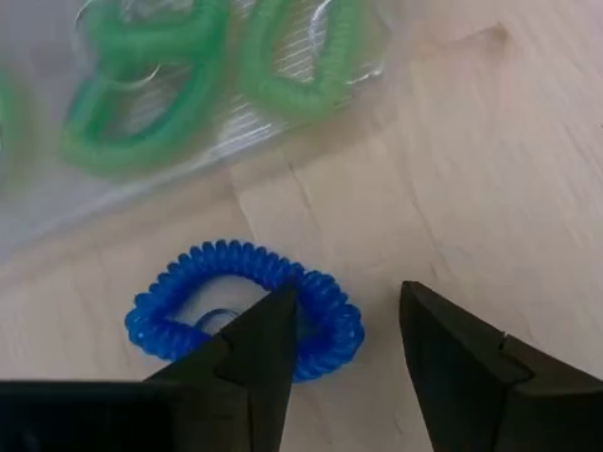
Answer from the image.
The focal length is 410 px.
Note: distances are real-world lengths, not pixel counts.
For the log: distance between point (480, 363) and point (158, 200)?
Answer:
The Euclidean distance from point (480, 363) to point (158, 200) measures 3.7in.
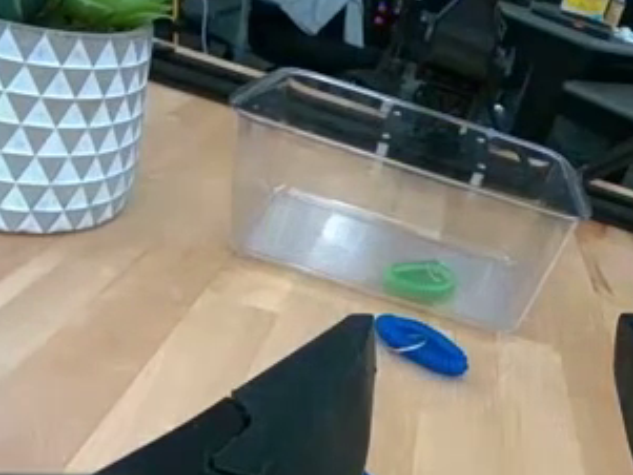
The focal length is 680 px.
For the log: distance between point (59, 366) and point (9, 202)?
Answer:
The Euclidean distance from point (59, 366) to point (9, 202) measures 5.1in.
